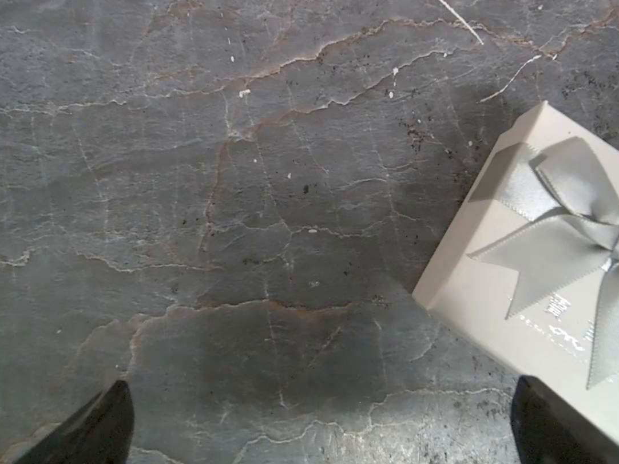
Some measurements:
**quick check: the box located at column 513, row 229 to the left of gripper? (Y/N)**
N

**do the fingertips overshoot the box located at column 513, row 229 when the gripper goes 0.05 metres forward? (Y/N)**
Y

